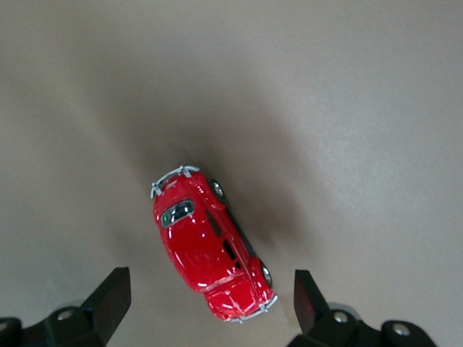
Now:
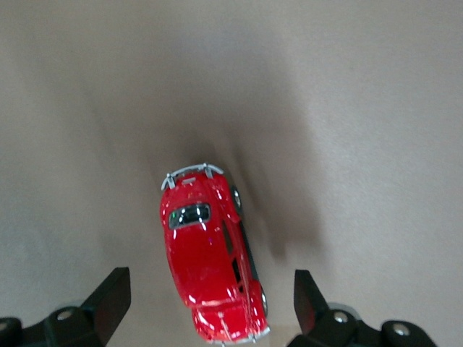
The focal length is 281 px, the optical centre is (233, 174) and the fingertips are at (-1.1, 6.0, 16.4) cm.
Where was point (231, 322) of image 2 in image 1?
[239, 297]
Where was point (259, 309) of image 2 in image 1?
[261, 281]
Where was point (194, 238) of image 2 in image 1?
[187, 230]
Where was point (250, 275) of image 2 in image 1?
[246, 252]
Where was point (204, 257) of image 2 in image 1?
[199, 246]
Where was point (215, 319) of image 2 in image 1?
[224, 298]
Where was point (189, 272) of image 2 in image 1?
[189, 261]
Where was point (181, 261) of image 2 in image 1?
[179, 253]
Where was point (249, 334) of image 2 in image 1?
[260, 305]
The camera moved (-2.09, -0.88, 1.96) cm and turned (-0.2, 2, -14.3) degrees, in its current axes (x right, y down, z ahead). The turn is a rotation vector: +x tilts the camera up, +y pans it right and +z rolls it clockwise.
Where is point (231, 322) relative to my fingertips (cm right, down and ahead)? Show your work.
In image 1: (239, 297)
Lens distortion: small
Without the rotation = (239, 297) rotated by (0.2, -2, 14.3) degrees = (199, 293)
Shift in x = 199 - 231 = -32 px
Pixels from centre = 199 - 233 = -34 px
Depth = (focal length * move right - pixels from centre * move ahead) / shift = (281 * (-2.09) - (-34) * 1.96) / (-32) = (-587.29 - (-66.64)) / (-32) = -520.65 / (-32) = 16.3 cm
Right of the camera = (x - centre x) * depth / focal length = (231 - 233) * 16.3 / 281 = -0.1 cm
Down from the camera = (y - centre y) * depth / focal length = (322 - 174) * 16.3 / 281 = 8.6 cm
From the fingertips = (right, down, depth) - fingertips = (-0.1, 8.6, 16.3) - (-1.1, 6.0, 16.4) = (1.0, 2.6, -0.1) cm
Between the fingers? no
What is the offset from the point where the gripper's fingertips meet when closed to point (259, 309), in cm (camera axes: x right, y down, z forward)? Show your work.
In image 1: (261, 281)
Lens distortion: small
Without the rotation = (261, 281) rotated by (0.2, -2, 14.3) degrees = (224, 282)
Shift in x = 224 - 259 = -35 px
Pixels from centre = 224 - 233 = -9 px
Depth = (focal length * move right - pixels from centre * move ahead) / shift = (281 * (-2.09) - (-9) * 1.96) / (-35) = (-587.29 - (-17.64)) / (-35) = -569.65 / (-35) = 16.3 cm
Right of the camera = (x - centre x) * depth / focal length = (259 - 233) * 16.3 / 281 = 1.5 cm
Down from the camera = (y - centre y) * depth / focal length = (309 - 174) * 16.3 / 281 = 7.8 cm
From the fingertips = (right, down, depth) - fingertips = (1.5, 7.8, 16.3) - (-1.1, 6.0, 16.4) = (2.6, 1.8, -0.1) cm
Between the fingers? no
